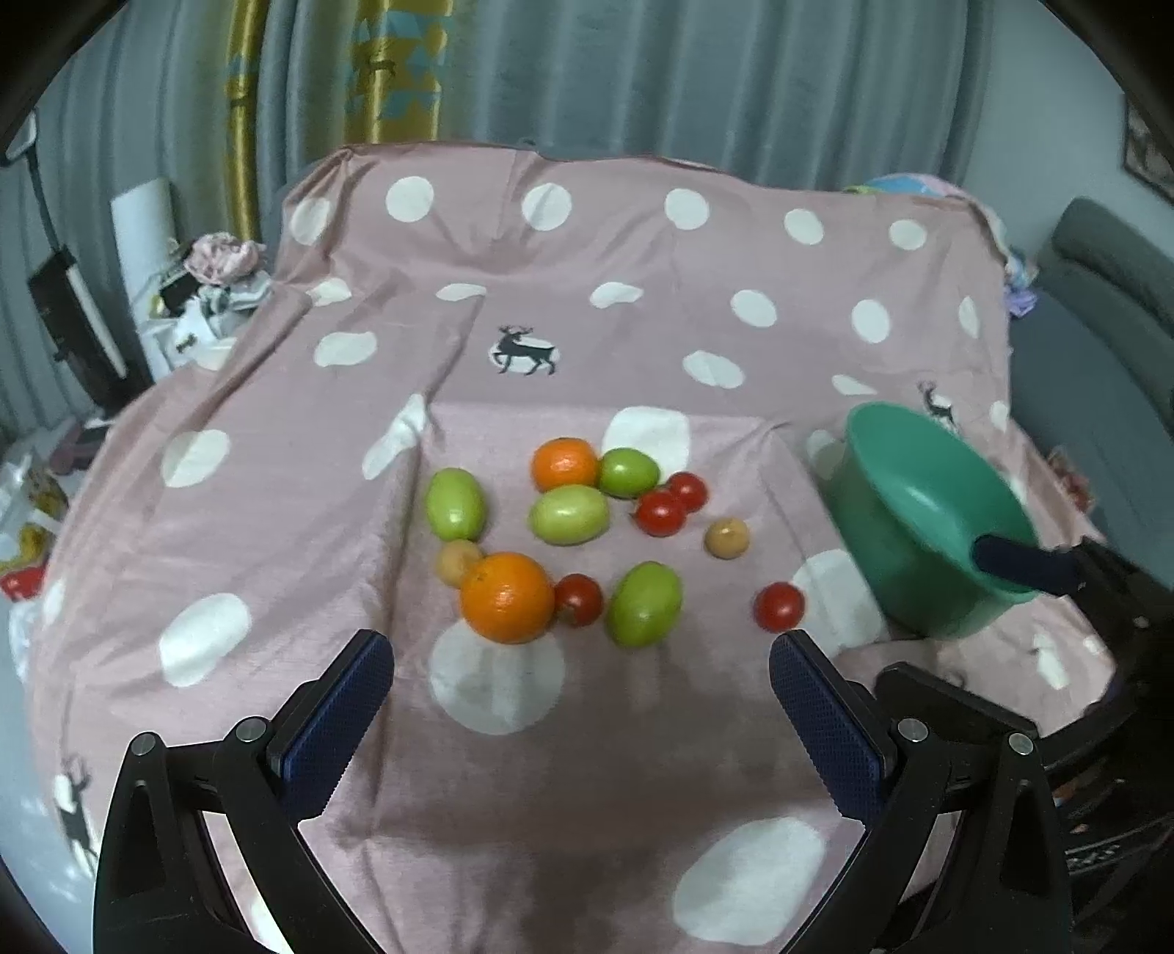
Calculate the distance from the large orange at pixel (507,594) to the smaller green fruit at pixel (629,472). A rough figure will do. Reply in plain English.
The distance separating the large orange at pixel (507,594) and the smaller green fruit at pixel (629,472) is roughly 13 cm.

Give your best guess for how wide the smaller green fruit at pixel (629,472) is. A rough figure will do. Reply in plain English.
The width of the smaller green fruit at pixel (629,472) is 4 cm.

What's the large orange at pixel (507,594)'s width? A rough figure will do. Reply in plain English.
The span of the large orange at pixel (507,594) from edge to edge is 5 cm.

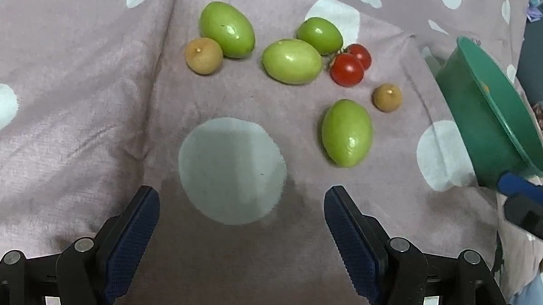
Calculate the distance from the green bowl at pixel (471,85) to the large green fruit at pixel (222,22). A rough figure will do. Reply in plain English.
The distance separating the green bowl at pixel (471,85) and the large green fruit at pixel (222,22) is roughly 24 cm.

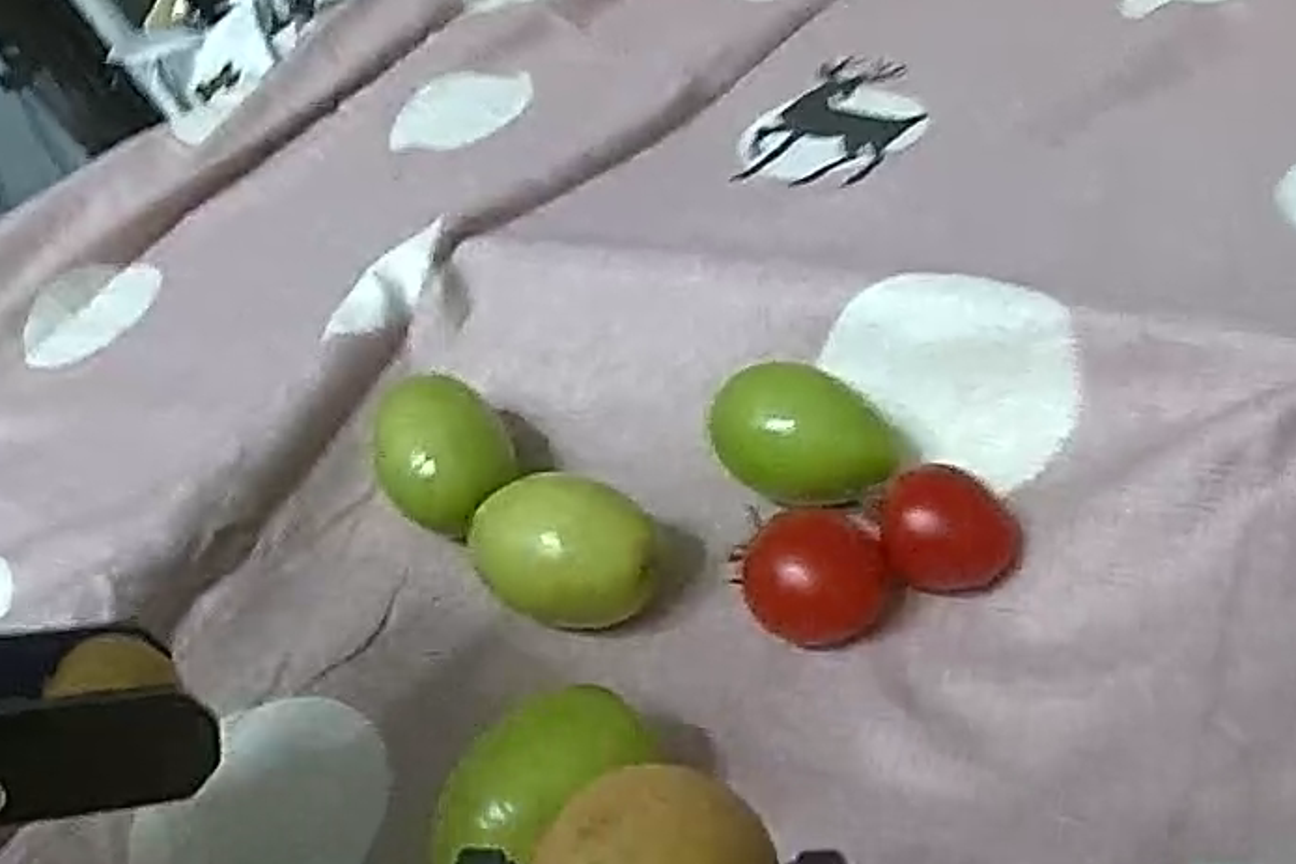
Calculate the distance from the green fruit at pixel (794,428) to the red tomato at pixel (949,538). A rough figure will do. Reply in plain English.
The distance separating the green fruit at pixel (794,428) and the red tomato at pixel (949,538) is roughly 5 cm.

